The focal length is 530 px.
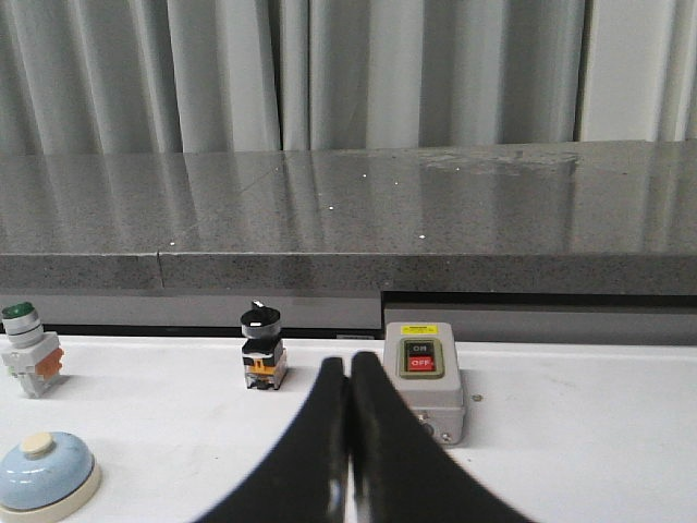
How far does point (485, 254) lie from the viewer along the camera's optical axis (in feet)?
1.63

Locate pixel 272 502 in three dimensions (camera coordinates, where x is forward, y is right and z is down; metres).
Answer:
(0.064, -0.009, 0.030)

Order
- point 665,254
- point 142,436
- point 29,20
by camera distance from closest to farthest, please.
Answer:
point 142,436 < point 665,254 < point 29,20

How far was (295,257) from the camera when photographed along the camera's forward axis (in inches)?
20.56

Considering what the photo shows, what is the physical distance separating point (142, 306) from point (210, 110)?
703mm

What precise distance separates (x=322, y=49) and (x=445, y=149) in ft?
1.03

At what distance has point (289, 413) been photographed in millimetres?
443

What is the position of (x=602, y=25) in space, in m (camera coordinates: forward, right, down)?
(1.000, 0.476, -0.412)

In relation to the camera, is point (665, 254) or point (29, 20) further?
point (29, 20)

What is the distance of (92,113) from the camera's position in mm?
1222

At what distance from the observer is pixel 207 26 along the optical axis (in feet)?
3.65

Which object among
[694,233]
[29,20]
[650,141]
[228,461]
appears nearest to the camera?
[228,461]

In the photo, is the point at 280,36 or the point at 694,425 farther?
the point at 280,36

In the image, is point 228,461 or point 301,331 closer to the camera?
point 228,461

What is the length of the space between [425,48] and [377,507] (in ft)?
3.64

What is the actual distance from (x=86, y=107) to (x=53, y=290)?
80.3 centimetres

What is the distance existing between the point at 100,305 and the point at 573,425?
464 millimetres

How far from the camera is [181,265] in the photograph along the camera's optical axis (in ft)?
1.77

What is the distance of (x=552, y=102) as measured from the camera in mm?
1078

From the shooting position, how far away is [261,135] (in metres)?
1.14

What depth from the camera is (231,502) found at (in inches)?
2.54

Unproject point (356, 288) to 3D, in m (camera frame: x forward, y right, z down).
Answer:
(0.525, 0.011, 0.039)

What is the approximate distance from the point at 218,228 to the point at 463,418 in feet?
1.17
